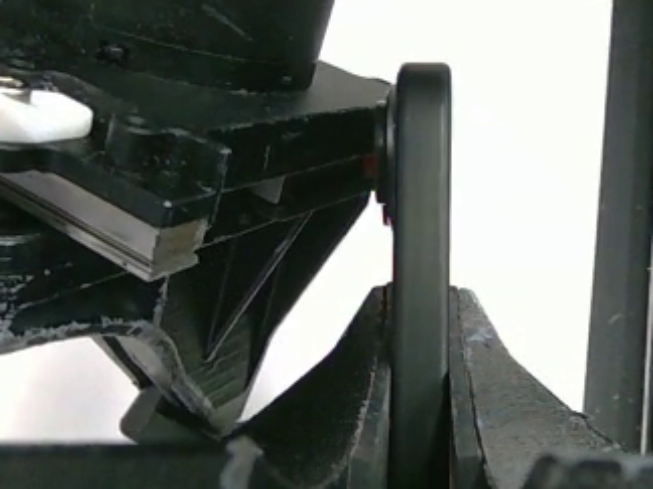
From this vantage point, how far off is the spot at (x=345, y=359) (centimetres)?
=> Approximately 10.6 centimetres.
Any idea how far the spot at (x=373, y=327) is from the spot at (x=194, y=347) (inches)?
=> About 2.5 inches apart.
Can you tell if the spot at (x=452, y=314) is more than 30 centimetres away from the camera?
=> No.
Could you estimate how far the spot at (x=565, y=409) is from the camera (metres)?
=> The spot at (x=565, y=409) sits about 0.086 metres away.
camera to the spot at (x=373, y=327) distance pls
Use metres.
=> Roughly 0.120 metres from the viewpoint.
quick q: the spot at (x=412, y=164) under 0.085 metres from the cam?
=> No.
